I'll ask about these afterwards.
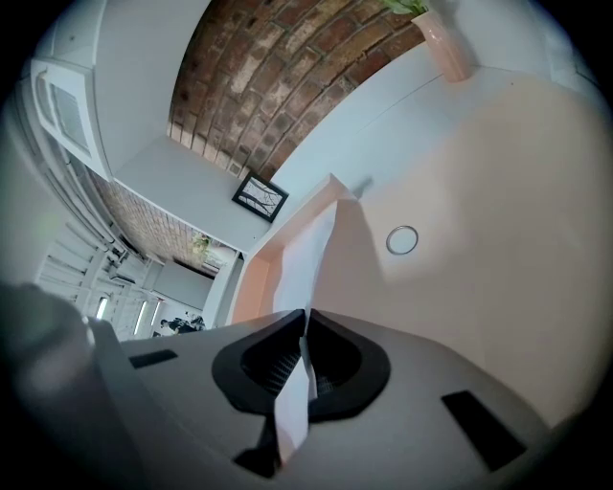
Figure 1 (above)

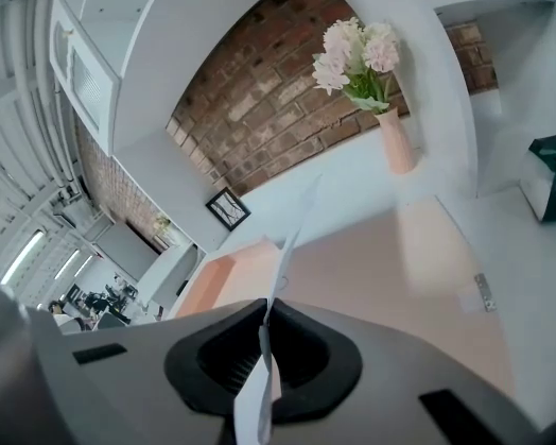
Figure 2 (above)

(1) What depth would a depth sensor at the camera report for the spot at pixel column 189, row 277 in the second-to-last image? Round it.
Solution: About 1.79 m
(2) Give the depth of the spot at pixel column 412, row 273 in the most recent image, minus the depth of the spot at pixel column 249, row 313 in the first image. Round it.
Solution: -0.04 m
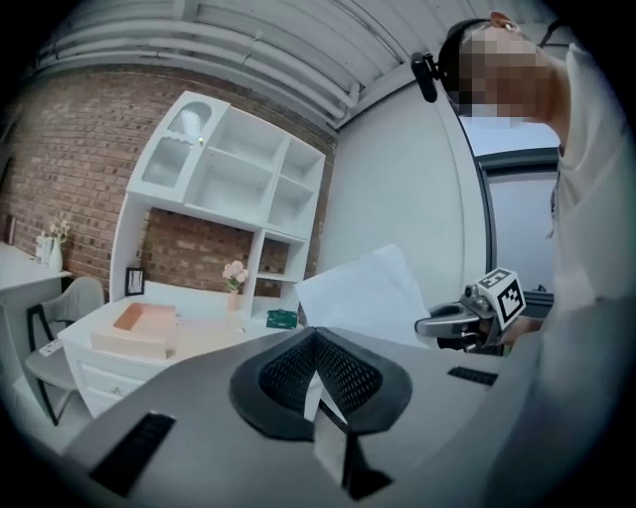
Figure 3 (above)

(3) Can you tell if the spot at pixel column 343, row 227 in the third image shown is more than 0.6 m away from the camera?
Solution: Yes
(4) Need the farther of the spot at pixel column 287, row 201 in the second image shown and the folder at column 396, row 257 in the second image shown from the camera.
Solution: The spot at pixel column 287, row 201 in the second image shown
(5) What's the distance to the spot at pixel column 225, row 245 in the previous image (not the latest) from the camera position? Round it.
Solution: About 0.58 m
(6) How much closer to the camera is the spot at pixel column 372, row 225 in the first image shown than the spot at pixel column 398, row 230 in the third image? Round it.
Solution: 0.67 m
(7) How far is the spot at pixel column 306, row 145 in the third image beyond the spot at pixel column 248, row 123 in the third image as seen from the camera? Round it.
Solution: About 0.18 m
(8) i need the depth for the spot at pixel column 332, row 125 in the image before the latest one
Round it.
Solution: About 0.42 m
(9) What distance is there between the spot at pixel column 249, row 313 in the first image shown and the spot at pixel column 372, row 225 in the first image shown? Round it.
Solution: About 0.20 m
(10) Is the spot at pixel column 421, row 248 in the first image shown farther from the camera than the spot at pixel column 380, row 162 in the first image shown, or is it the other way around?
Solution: The spot at pixel column 380, row 162 in the first image shown
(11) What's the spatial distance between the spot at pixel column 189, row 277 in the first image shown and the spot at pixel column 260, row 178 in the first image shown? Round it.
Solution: About 2.23 m
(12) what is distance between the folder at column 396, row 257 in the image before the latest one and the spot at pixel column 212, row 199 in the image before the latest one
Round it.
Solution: About 0.60 m
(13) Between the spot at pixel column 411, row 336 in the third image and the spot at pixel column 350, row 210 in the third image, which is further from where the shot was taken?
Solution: The spot at pixel column 350, row 210 in the third image
